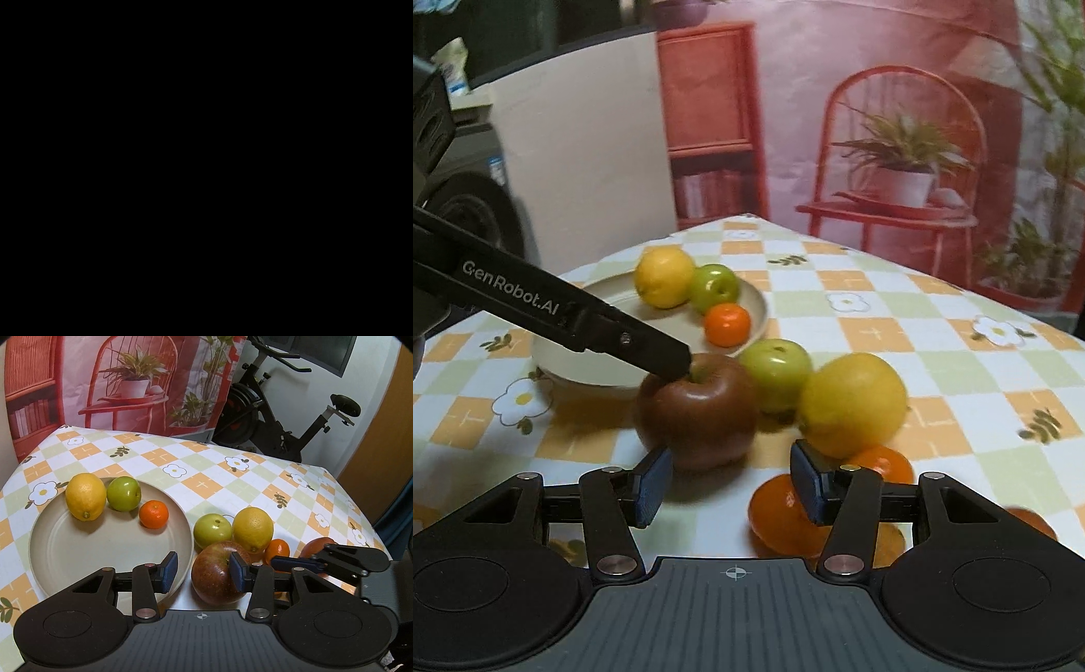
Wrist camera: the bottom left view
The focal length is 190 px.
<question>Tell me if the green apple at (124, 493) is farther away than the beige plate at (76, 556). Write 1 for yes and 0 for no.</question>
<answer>1</answer>
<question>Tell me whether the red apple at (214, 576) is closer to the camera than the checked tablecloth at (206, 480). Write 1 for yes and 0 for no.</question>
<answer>1</answer>
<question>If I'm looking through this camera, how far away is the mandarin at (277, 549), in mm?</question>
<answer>Close to 236 mm.</answer>
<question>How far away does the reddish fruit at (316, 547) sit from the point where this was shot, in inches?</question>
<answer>Roughly 9.2 in.</answer>
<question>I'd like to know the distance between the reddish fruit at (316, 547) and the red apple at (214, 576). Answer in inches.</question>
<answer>It comes to 6.7 in.</answer>
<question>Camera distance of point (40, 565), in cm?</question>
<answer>Its depth is about 14.6 cm.</answer>
